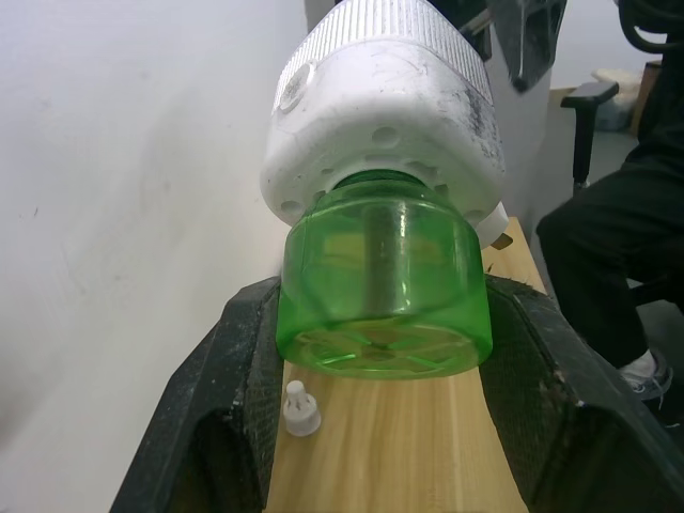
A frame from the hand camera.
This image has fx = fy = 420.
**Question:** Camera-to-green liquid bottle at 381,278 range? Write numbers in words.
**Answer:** Seven centimetres.

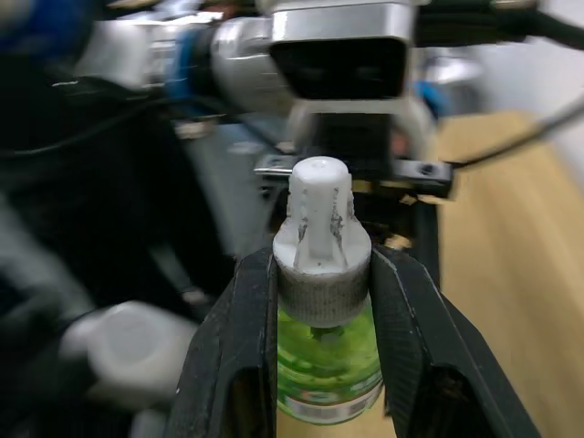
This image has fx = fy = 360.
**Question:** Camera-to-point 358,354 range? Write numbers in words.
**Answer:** Ten centimetres.

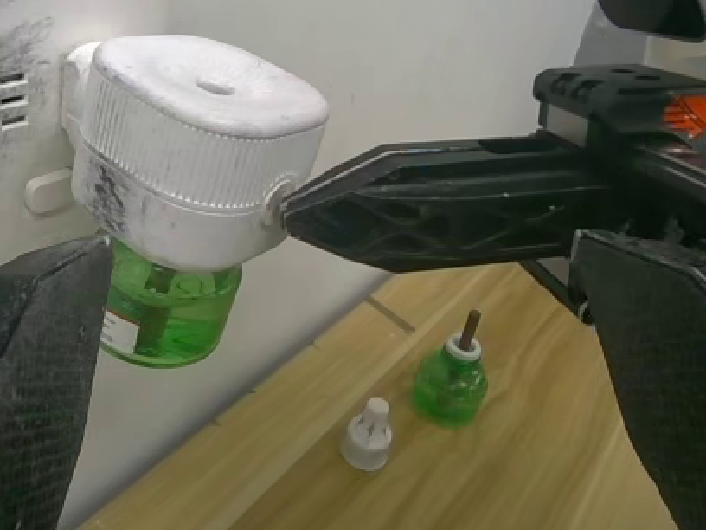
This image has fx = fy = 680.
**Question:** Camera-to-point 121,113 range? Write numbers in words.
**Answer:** Fourteen centimetres.

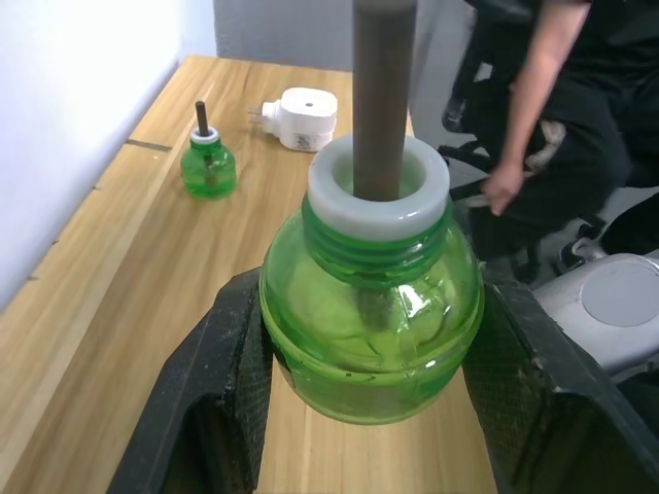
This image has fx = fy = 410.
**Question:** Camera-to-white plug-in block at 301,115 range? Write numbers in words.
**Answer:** Thirty-one centimetres.

